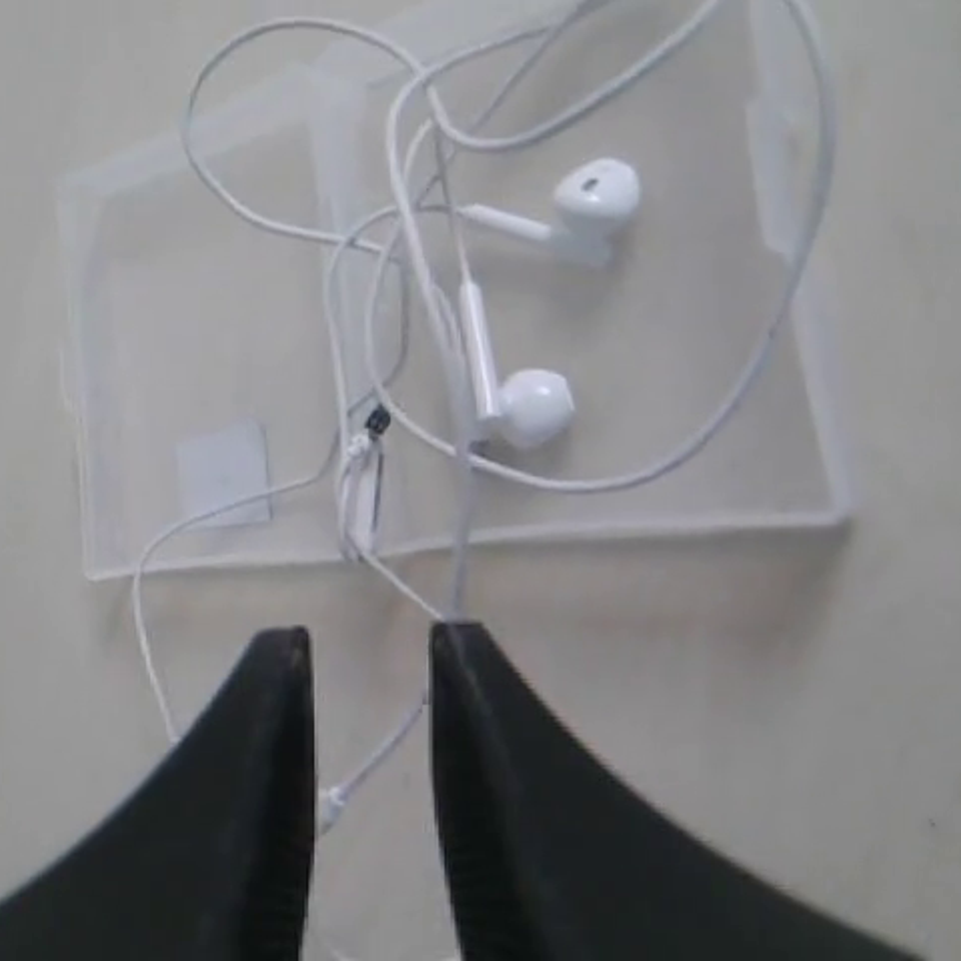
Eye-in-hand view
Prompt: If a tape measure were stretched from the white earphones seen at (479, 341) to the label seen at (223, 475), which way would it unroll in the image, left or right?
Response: left

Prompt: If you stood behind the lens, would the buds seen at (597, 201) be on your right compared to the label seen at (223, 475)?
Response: yes

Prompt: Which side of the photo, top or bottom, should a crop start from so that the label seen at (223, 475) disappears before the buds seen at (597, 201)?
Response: bottom

